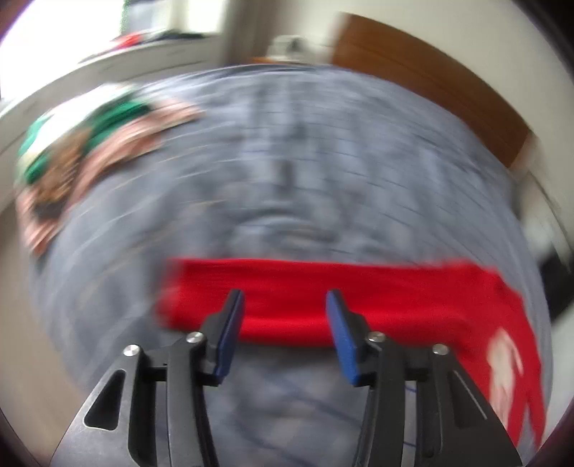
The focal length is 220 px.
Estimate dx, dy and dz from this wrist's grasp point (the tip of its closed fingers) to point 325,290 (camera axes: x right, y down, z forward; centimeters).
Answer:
(3.7, 1.4, 6.8)

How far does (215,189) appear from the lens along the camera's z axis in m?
0.25

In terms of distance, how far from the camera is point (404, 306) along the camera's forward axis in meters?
0.21

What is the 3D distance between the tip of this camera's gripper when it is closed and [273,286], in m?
0.06

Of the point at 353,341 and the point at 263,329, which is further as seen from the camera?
the point at 263,329

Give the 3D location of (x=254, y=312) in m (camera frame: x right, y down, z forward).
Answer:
(-0.025, 0.061, 0.172)

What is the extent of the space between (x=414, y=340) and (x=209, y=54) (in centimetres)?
228.2

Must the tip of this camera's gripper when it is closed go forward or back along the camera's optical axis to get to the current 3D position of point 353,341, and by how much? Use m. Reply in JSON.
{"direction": "back", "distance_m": 0.056}

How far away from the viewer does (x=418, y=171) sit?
0.46 m

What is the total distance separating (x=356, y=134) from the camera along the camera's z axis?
47.3cm

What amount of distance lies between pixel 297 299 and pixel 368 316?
73 mm

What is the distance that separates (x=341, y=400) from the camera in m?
0.15

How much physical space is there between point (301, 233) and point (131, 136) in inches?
11.23

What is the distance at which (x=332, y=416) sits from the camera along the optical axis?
13.6 centimetres

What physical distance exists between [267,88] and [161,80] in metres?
0.37

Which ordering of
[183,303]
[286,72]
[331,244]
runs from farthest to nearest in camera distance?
[286,72], [331,244], [183,303]

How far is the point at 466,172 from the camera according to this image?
2.323 ft

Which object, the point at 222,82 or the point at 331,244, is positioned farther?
the point at 222,82

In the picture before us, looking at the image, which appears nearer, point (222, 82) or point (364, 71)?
point (222, 82)

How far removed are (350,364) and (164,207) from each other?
0.23 meters

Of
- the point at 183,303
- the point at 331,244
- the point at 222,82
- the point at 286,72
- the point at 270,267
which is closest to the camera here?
the point at 183,303

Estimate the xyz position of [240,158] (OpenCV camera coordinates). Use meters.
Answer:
(-0.063, -0.111, 0.295)

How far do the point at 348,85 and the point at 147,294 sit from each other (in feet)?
4.05

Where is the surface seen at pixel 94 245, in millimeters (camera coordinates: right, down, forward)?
(-195, 8, 164)

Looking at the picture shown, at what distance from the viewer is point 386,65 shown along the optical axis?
3.780 feet

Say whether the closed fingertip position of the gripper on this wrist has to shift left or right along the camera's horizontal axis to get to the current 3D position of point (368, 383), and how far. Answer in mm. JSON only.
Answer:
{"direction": "right", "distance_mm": 30}

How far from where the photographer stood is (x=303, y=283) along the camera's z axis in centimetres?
19.7
